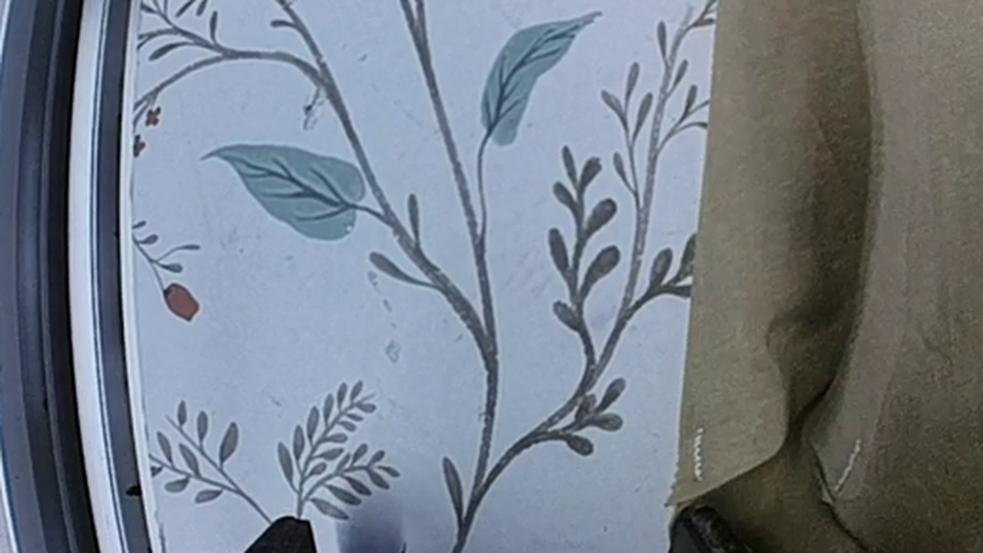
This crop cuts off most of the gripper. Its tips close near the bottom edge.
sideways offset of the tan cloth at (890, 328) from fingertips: 6.4 cm right
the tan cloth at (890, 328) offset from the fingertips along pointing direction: 1.0 cm
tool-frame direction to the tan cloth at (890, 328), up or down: up
